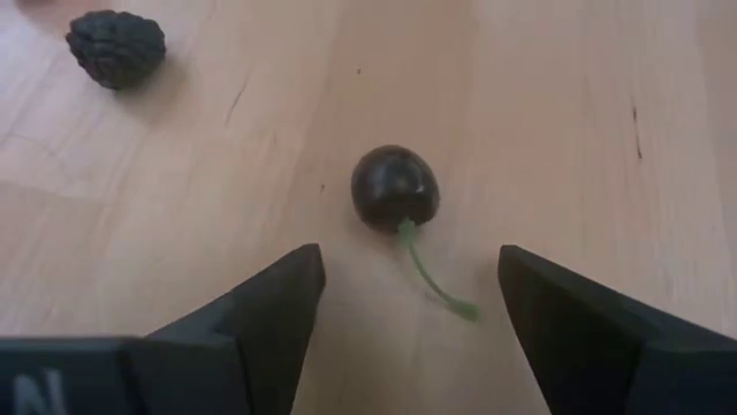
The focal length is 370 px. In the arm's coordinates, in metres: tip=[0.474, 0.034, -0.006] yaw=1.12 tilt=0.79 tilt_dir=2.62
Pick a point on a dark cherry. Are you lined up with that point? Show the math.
Dark cherry: at (395, 187)
Where the gripper would land if it went straight down: (402, 268)
Offset right in the image ≈ -0.004 m
Offset up in the image ≈ 0.016 m
Image right, in the arm's axes = (cos(yaw), sin(yaw)) = (cos(1.12), sin(1.12)) = (0.436, 0.900)
Image up, in the arm's axes = (-sin(yaw), cos(yaw)) = (-0.900, 0.436)
Move = offset right × image right + offset up × image up = -0.004 × (0.436, 0.900) + 0.016 × (-0.900, 0.436) = (-0.016, 0.003) m
Goal = tip + move = (0.474, 0.034) + (-0.016, 0.003) = (0.458, 0.037) m
Length of the move = √((-0.016)² + 0.003²) = 0.016 m
Lined up (within 0.02 m)? 0.016 < 0.02, so yes
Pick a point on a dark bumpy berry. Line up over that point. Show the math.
Dark bumpy berry: at (115, 48)
Where the gripper would land if it went straight down: (402, 268)
Offset right in the image ≈ -0.090 m
Offset up in the image ≈ 0.061 m
Image right, in the arm's axes = (cos(yaw), sin(yaw)) = (cos(1.12), sin(1.12)) = (0.436, 0.900)
Image up, in the arm's axes = (-sin(yaw), cos(yaw)) = (-0.900, 0.436)
Move = offset right × image right + offset up × image up = -0.090 × (0.436, 0.900) + 0.061 × (-0.900, 0.436) = (-0.094, -0.054) m
Goal = tip + move = (0.474, 0.034) + (-0.094, -0.054) = (0.380, -0.020) m
Length of the move = √((-0.094)² + (-0.054)²) = 0.108 m
Lined up before moving (within 0.02 m)? 0.108 ≥ 0.02, so no
